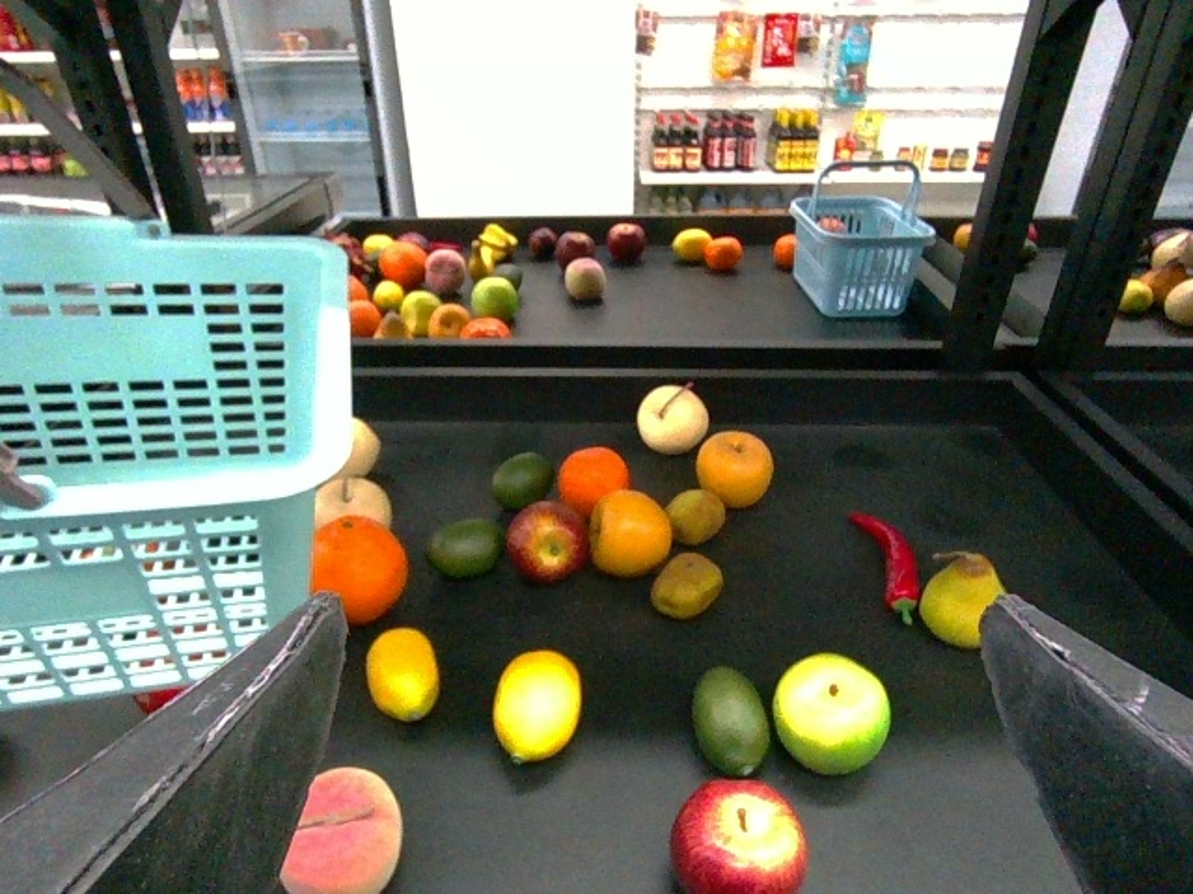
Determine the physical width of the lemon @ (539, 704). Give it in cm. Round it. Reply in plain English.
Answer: Edge to edge, the lemon @ (539, 704) spans 7 centimetres.
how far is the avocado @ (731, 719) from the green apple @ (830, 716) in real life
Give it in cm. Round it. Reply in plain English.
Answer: The distance of the green apple @ (830, 716) from the avocado @ (731, 719) is about 7 centimetres.
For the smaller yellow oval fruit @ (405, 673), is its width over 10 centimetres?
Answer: No
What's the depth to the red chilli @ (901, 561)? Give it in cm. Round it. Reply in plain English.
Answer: The distance between the lens and the red chilli @ (901, 561) is 74 centimetres.
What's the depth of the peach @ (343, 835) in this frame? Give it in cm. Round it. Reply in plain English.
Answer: By my estimate, the peach @ (343, 835) is 46 centimetres from the camera.
